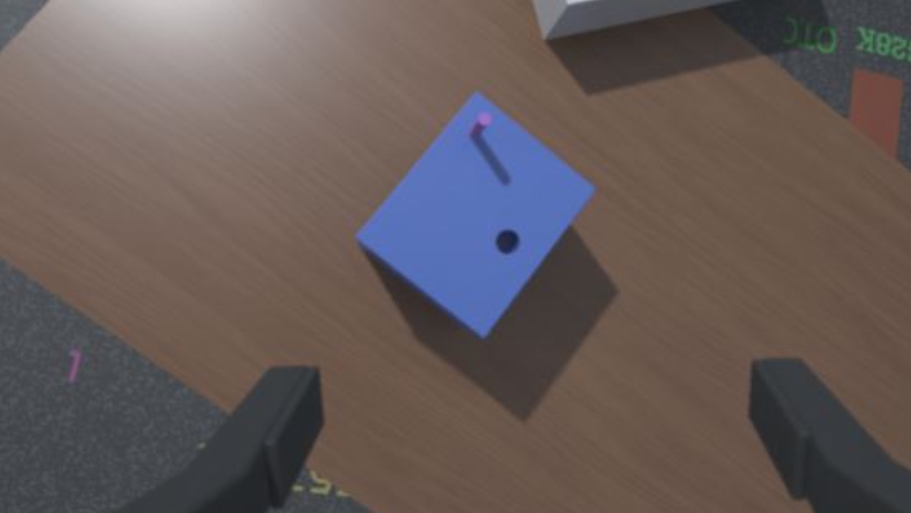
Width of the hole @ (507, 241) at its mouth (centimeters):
1.0
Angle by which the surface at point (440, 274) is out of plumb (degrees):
90
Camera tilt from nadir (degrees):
6
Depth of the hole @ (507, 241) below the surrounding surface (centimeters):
1.4
